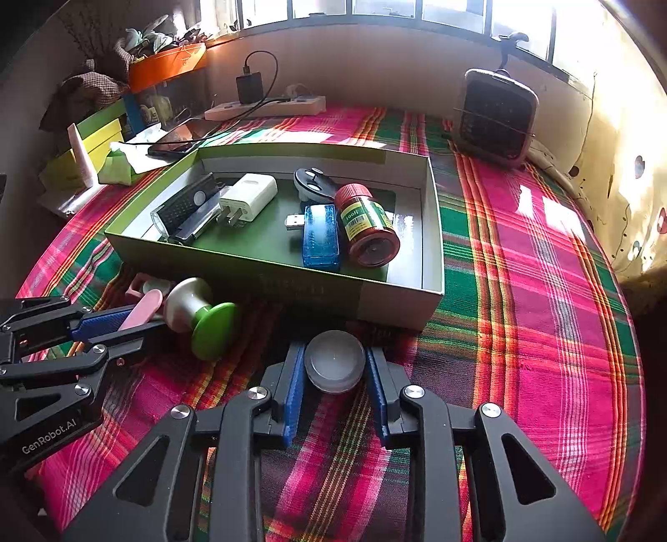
Question: I want to know how far the surface at (356, 469) is from the camera.
A. 15.3 cm
B. 9.1 cm
C. 25.6 cm
D. 5.4 cm
Answer: B. 9.1 cm

Question: Depth-wise, which is further back, the surface at (258, 245) or the surface at (133, 403)?
A. the surface at (133, 403)
B. the surface at (258, 245)
Answer: B. the surface at (258, 245)

Question: What depth does the camera see the surface at (297, 221) at?
A. 17.8 cm
B. 31.9 cm
Answer: A. 17.8 cm

Question: Could you estimate how far the surface at (456, 388) is from the camera?
A. 11.3 cm
B. 78.5 cm
C. 21.5 cm
D. 41.1 cm
Answer: A. 11.3 cm

Question: Looking at this photo, what's the depth of the surface at (294, 254)?
A. 63.1 cm
B. 32.8 cm
C. 17.0 cm
Answer: C. 17.0 cm

